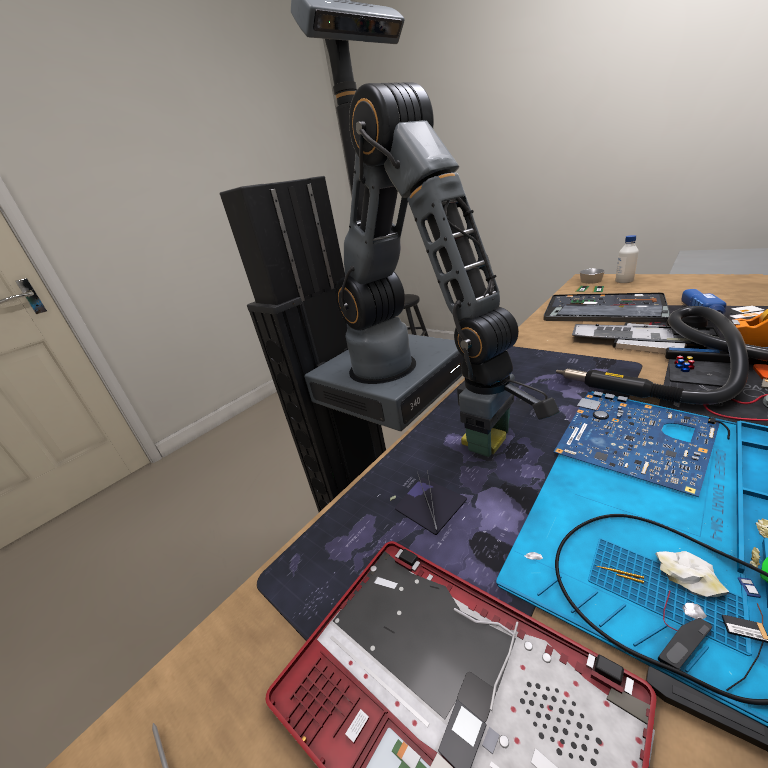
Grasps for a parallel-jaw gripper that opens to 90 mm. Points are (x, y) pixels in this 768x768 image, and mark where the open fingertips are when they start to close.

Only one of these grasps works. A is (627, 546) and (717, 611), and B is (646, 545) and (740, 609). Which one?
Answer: B

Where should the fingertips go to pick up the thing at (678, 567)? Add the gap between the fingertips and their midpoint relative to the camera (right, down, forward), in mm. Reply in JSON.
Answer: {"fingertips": [[643, 552], [742, 600]], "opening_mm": 85, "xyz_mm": [328, 205, 392]}

